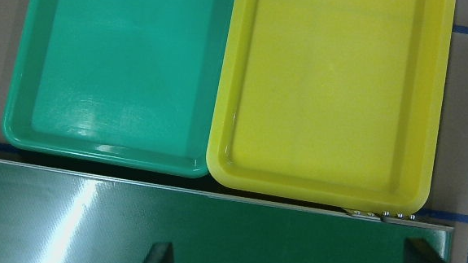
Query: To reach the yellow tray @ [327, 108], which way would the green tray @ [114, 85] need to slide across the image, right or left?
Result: Right.
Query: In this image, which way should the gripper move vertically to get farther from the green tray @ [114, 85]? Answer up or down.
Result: Down.
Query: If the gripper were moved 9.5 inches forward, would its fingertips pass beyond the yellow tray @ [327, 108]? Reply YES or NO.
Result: NO.
